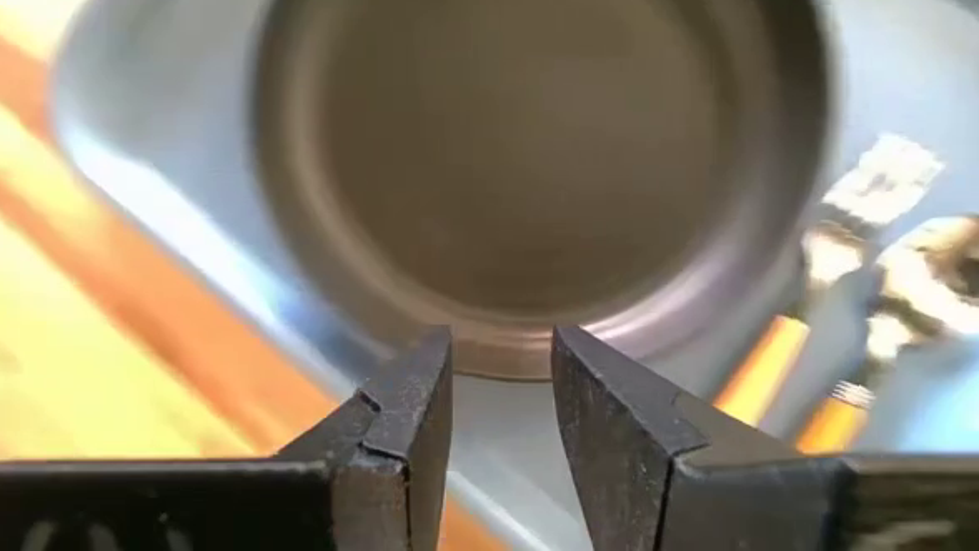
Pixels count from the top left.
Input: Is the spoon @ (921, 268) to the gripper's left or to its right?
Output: right
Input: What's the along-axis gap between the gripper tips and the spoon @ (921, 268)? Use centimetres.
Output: 12.2
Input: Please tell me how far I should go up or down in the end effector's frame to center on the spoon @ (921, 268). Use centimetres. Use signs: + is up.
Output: -3.3
